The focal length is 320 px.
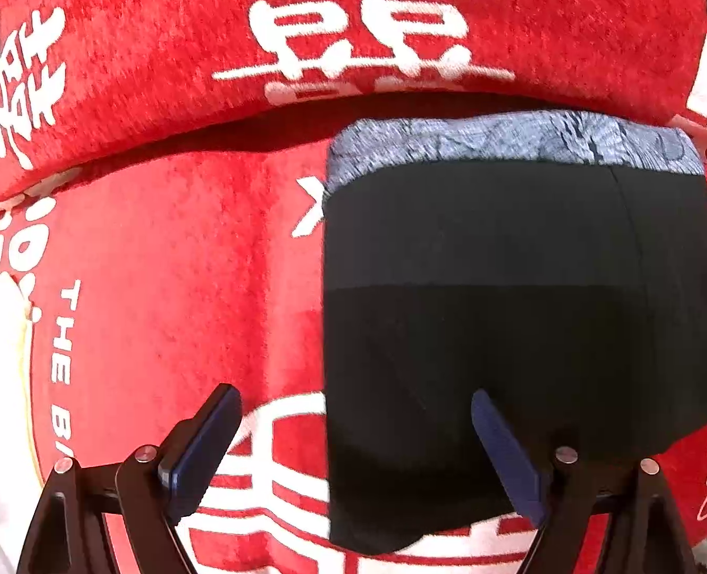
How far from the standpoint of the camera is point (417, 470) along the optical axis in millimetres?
112

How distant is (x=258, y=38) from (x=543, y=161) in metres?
0.184

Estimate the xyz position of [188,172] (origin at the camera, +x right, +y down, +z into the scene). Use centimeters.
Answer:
(-14.2, -10.0, 24.2)

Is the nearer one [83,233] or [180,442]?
[180,442]

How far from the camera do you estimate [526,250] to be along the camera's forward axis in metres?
0.125

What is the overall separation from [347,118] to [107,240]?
24.0cm

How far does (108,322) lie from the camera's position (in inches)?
8.43

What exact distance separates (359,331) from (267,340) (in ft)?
0.362

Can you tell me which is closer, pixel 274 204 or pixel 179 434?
pixel 179 434

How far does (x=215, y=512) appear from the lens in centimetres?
18.3

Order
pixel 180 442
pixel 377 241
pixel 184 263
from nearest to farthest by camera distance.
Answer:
pixel 180 442, pixel 377 241, pixel 184 263

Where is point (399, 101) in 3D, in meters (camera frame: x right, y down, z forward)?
(0.035, -0.144, 0.222)

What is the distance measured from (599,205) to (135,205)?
34.0 centimetres

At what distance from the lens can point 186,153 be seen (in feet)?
0.806

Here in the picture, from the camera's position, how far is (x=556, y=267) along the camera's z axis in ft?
0.397

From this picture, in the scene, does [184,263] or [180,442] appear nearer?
[180,442]

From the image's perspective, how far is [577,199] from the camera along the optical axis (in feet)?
0.413

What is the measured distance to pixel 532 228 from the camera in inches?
4.99

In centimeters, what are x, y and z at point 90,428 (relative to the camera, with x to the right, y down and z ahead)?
(-22.9, 12.1, 19.3)

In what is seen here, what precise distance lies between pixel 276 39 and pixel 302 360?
21.3 cm

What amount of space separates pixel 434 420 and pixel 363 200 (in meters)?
0.102

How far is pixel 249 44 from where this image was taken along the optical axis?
0.521 ft

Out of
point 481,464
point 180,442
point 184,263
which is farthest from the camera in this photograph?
point 184,263
